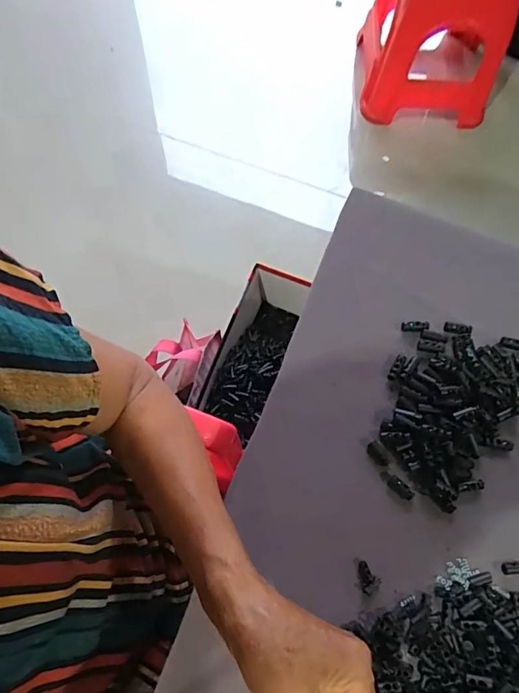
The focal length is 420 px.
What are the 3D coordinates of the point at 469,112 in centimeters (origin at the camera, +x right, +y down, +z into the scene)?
(53.2, -54.8, 122.4)

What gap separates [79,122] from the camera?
160.4cm

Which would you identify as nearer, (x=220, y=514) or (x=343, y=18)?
(x=220, y=514)

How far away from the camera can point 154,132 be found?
1.551 meters

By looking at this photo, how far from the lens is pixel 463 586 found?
0.311 meters

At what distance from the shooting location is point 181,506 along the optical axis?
0.258m

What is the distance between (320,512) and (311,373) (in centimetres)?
12.6

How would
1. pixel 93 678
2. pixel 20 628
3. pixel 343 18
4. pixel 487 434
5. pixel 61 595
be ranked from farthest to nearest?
pixel 343 18, pixel 487 434, pixel 93 678, pixel 61 595, pixel 20 628

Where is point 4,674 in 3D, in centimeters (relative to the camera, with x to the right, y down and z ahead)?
(-14.3, 18.5, 20.3)

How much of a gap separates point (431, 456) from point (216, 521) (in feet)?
0.656

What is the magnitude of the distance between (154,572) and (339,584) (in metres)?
0.180

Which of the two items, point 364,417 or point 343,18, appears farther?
point 343,18

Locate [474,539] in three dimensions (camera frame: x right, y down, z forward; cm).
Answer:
(18.5, 16.8, 33.1)

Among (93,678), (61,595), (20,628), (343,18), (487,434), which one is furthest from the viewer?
(343,18)

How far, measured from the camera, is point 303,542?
333 mm

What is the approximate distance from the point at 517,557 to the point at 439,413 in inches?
5.43

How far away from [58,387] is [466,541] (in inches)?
13.18

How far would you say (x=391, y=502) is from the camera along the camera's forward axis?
13.57 inches

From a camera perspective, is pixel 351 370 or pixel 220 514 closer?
pixel 220 514

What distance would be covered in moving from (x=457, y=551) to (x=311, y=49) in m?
1.835

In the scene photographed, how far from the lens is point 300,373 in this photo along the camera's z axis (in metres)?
0.394

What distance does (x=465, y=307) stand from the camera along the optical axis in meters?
0.417

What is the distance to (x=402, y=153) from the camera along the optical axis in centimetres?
132.4
